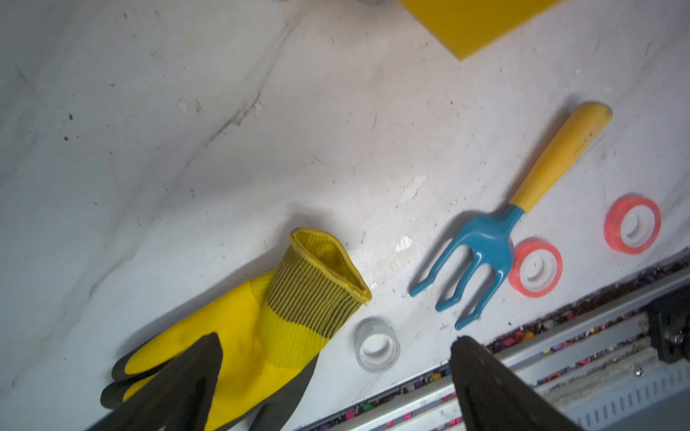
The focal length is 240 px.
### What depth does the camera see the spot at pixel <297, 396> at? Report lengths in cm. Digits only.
21.2

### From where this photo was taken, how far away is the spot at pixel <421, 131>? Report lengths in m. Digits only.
0.209

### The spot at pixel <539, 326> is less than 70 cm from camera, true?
yes

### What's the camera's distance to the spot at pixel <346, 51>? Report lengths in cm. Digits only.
19.4

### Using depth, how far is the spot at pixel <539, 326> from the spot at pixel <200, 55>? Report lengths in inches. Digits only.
16.4

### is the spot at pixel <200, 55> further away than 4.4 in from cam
yes

